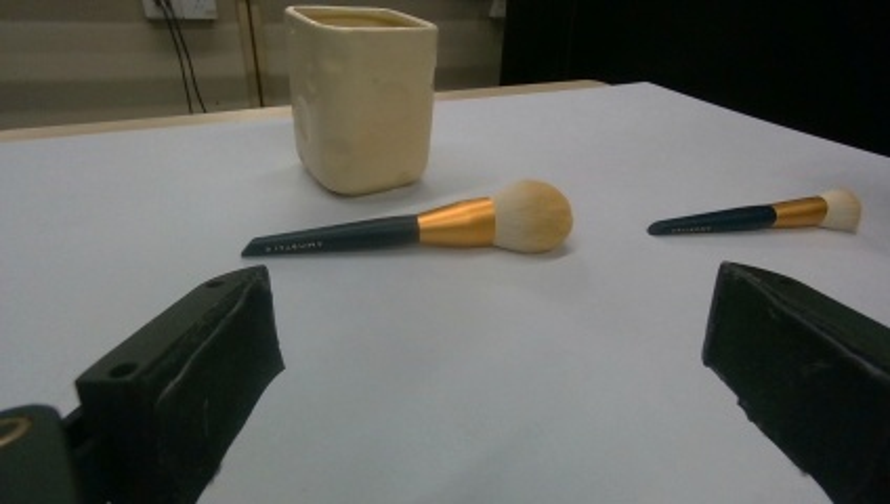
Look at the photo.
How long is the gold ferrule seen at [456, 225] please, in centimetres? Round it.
4 cm
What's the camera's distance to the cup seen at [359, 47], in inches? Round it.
10 in
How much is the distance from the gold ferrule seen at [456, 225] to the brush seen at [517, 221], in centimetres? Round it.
4 cm
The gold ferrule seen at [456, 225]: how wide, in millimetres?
25 mm
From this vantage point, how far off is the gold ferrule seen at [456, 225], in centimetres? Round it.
26 cm
